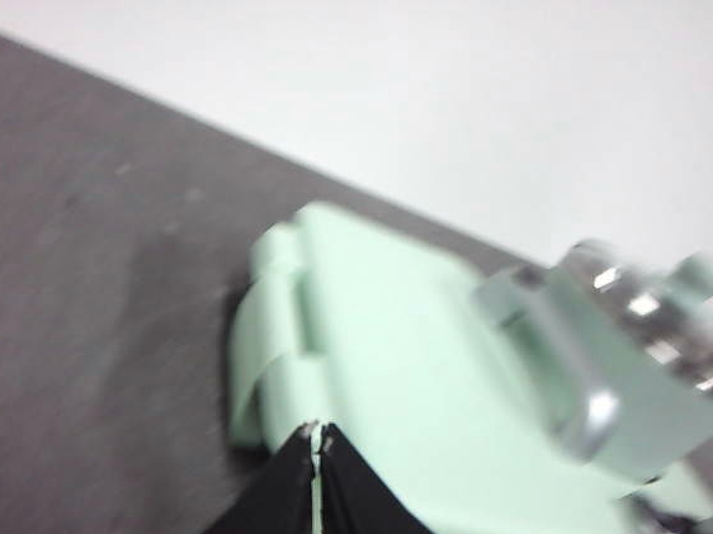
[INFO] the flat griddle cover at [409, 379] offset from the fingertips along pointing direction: 6.4 in
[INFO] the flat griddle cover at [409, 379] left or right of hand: right
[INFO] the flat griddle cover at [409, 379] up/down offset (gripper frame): 2.8 in down
